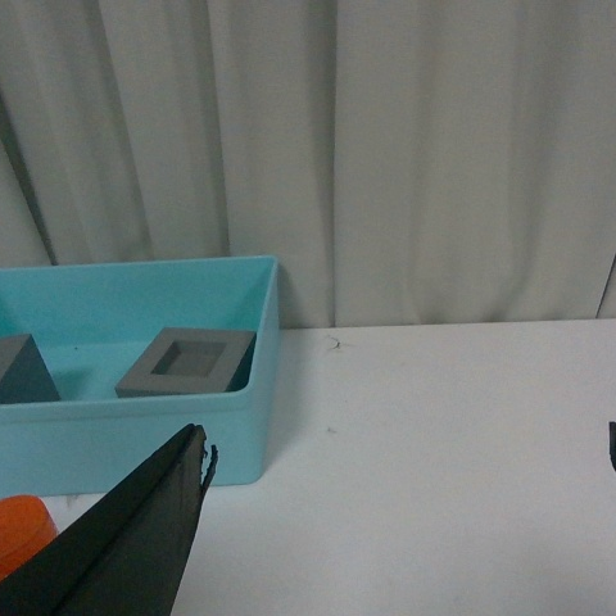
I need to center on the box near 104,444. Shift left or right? left
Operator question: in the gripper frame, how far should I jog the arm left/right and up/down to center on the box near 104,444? left 0.192 meters, down 0.204 meters
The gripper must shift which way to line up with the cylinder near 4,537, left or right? left
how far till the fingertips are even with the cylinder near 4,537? approximately 0.111 meters
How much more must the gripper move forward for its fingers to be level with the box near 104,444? approximately 0.203 meters
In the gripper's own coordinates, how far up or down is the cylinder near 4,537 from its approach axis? down 0.187 meters
